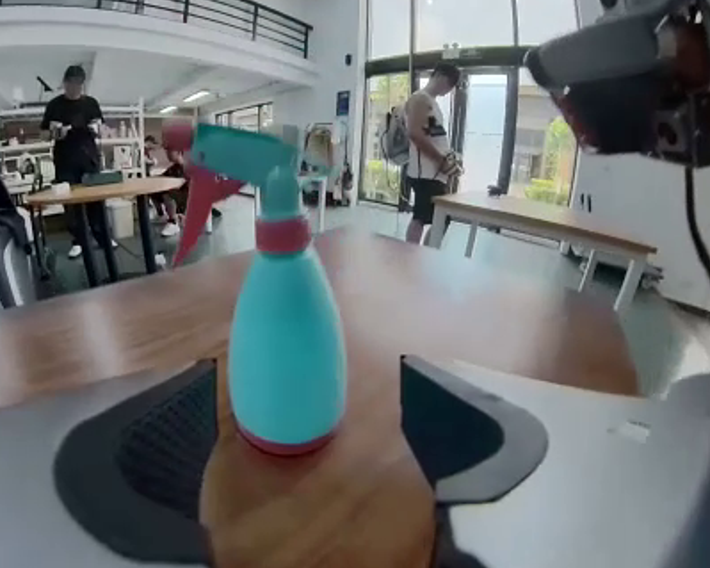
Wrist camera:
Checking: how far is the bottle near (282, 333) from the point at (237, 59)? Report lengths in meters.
Straight line: 4.563 meters.
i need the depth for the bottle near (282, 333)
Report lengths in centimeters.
12.3 centimeters.
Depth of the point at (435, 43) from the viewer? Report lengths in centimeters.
Around 310.7 centimeters.
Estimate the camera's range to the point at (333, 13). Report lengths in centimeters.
It's 328.0 centimeters away.
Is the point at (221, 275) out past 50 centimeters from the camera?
No
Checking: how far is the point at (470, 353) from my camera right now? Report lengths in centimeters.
The camera is 28.5 centimeters from the point at (470, 353).
